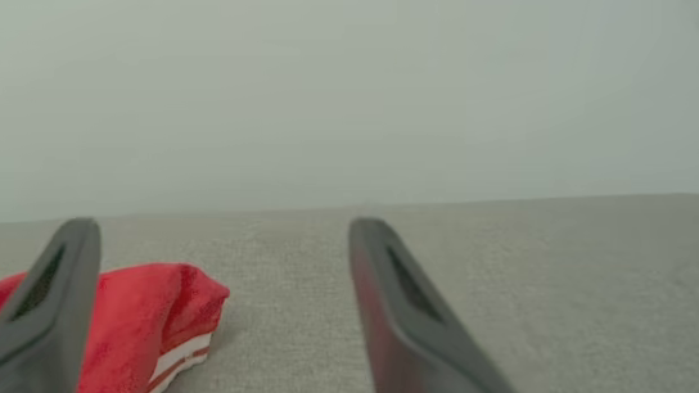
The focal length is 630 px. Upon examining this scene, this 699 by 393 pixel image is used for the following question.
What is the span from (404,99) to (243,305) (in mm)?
361

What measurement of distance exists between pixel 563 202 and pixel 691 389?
22.3 centimetres

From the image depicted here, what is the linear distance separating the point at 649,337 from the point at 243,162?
17.32 inches

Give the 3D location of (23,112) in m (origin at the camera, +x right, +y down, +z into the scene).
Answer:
(-0.362, -0.096, 0.651)

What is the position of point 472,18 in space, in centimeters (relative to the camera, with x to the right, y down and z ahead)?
(11.3, -17.0, 63.5)

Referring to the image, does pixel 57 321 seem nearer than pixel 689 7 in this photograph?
Yes

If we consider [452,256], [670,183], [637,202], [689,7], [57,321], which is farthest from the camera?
[670,183]

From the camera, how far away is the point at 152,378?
0.280m

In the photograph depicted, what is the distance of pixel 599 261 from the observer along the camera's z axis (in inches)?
16.39

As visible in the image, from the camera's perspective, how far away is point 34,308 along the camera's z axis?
8.4cm

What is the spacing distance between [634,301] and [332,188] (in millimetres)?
372

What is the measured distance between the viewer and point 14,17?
60.9cm

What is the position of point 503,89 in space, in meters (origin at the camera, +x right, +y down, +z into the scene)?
(0.147, -0.106, 0.664)

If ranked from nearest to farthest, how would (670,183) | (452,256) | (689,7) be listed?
(452,256), (689,7), (670,183)

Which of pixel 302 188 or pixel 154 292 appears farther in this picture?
pixel 302 188

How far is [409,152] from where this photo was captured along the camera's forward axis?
0.688m

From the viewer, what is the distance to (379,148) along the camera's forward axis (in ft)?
2.244

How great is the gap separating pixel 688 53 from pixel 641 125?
76mm

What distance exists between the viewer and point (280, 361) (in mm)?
317

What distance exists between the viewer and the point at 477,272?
1.309ft

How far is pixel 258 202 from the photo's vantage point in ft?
2.306

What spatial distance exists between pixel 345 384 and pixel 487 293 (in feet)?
0.370
